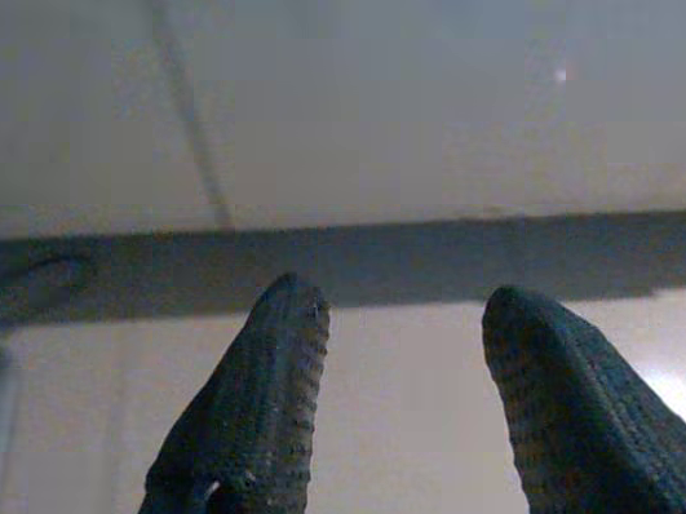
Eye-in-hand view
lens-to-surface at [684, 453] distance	58 mm
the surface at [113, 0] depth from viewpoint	406 mm
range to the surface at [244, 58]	463 mm
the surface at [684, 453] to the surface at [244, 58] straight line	468 mm
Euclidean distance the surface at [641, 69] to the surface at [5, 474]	858 mm
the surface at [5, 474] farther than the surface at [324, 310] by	554 mm
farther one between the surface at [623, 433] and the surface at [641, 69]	the surface at [641, 69]
